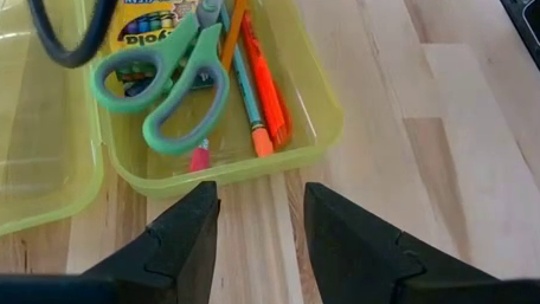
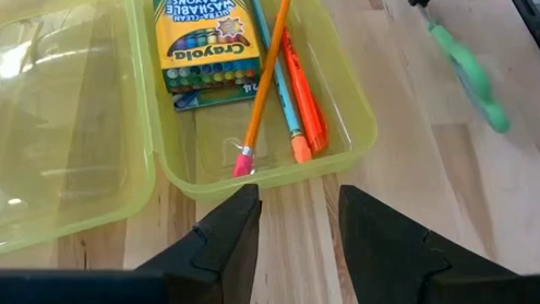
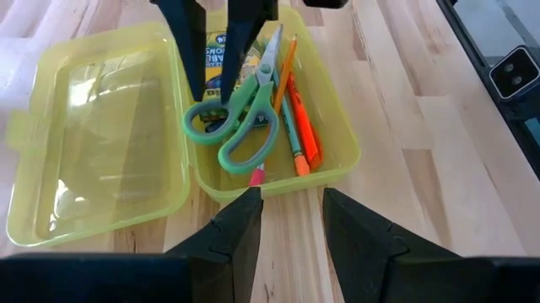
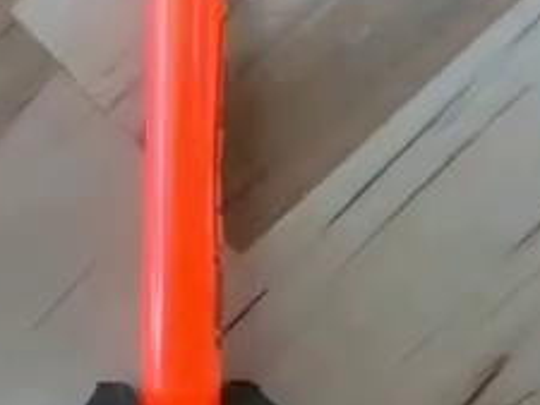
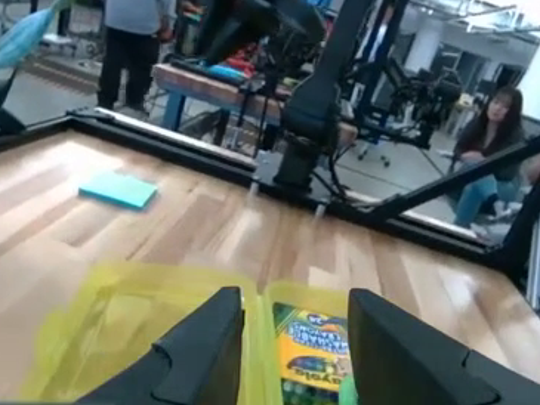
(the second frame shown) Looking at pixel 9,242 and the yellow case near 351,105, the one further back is the yellow case near 351,105.
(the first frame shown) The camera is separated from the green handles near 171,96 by 22.1 centimetres.
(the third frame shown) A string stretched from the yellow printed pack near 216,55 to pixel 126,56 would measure 11.2 centimetres.
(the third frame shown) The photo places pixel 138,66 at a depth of 30.1 centimetres.
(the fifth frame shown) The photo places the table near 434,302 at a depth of 56.7 centimetres.
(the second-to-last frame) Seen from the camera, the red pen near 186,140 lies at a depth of 8.1 centimetres.
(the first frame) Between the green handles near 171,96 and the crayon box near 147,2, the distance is 8.6 centimetres.
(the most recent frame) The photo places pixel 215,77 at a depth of 189.4 centimetres.
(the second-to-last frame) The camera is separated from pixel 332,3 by 8.7 centimetres.
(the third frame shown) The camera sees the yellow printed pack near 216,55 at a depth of 28.0 centimetres.
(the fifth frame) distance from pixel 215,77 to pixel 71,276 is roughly 159.9 centimetres
